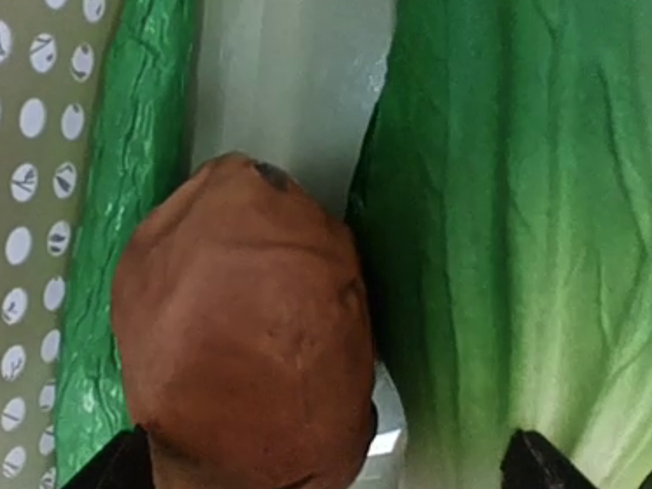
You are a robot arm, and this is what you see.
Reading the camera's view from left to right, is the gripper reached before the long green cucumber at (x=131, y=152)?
No
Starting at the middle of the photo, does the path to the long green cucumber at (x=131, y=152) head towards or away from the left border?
Towards
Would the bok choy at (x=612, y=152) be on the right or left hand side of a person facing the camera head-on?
Left
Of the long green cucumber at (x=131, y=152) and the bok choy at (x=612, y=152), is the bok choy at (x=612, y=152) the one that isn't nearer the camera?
No
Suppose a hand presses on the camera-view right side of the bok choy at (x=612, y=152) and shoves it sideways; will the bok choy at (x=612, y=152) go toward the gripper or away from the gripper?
Toward the gripper
